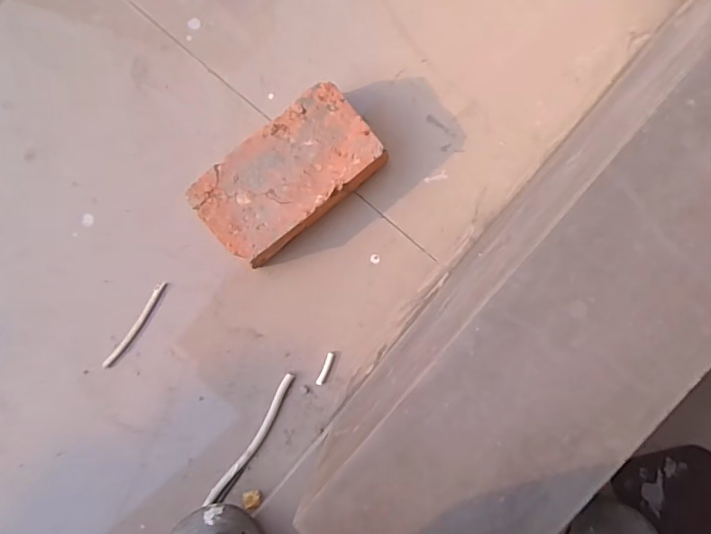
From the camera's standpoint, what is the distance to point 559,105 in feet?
1.780

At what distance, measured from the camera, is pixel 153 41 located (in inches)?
23.47

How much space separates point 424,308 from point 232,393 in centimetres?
22.9

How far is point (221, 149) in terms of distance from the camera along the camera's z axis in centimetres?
57.7

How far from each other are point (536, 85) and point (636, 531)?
449mm

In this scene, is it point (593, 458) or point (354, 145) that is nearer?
point (593, 458)

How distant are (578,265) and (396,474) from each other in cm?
17.6

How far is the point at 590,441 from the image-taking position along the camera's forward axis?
0.321 m

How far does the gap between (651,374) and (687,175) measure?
124 mm

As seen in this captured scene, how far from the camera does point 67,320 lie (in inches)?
22.81

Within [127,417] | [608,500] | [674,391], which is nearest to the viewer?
[674,391]

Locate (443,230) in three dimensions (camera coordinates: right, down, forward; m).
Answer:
(0.095, -0.039, 0.554)

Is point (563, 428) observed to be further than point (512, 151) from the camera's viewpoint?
No

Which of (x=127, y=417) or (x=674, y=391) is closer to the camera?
(x=674, y=391)

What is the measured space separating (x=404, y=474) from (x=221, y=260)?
1.107ft

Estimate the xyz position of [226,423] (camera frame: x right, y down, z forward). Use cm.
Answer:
(-14.1, 17.1, 56.8)

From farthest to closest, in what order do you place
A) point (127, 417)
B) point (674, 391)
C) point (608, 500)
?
1. point (127, 417)
2. point (608, 500)
3. point (674, 391)

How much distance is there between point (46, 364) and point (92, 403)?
0.217ft

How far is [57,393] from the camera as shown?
57.3 centimetres

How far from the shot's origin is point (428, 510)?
0.329 metres

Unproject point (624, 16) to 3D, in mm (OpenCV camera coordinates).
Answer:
(284, -263, 541)

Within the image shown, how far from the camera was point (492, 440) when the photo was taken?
0.327 m

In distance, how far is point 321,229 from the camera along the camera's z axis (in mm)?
563
